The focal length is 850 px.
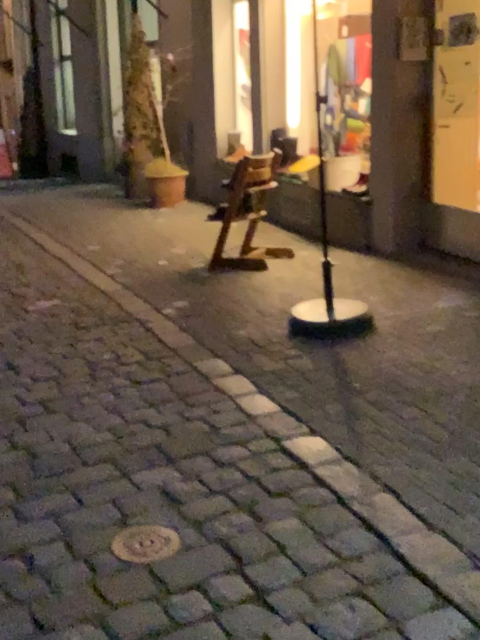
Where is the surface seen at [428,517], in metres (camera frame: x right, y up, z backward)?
(0.55, -0.57, -2.49)

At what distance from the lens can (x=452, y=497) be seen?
2.59m

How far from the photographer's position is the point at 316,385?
3.52m

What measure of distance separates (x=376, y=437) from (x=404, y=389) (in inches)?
17.0

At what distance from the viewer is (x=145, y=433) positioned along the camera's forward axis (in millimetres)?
3178

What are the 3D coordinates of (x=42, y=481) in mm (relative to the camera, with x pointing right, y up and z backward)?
(-636, -516, -2814)

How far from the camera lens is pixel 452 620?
6.79ft

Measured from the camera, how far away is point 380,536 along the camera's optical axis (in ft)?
7.95

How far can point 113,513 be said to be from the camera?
261cm

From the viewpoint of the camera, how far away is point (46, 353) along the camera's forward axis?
13.4 feet

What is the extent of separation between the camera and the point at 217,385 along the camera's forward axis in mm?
3612

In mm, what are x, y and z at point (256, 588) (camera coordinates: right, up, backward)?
(45, -681, -2221)

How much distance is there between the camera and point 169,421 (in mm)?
3276
